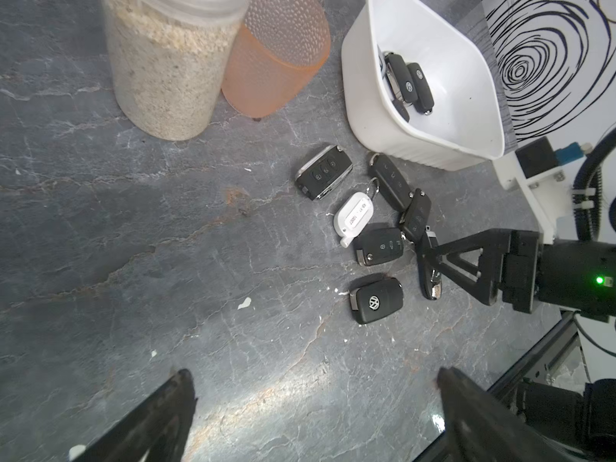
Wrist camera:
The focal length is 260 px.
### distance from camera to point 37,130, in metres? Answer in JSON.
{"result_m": 0.161}

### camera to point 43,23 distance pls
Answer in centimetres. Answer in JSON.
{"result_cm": 17.2}

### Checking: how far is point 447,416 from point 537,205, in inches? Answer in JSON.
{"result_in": 9.3}

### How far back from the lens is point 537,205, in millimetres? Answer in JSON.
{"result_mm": 235}

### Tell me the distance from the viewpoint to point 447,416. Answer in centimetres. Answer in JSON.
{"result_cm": 8.7}

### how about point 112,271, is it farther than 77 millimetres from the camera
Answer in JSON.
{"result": true}

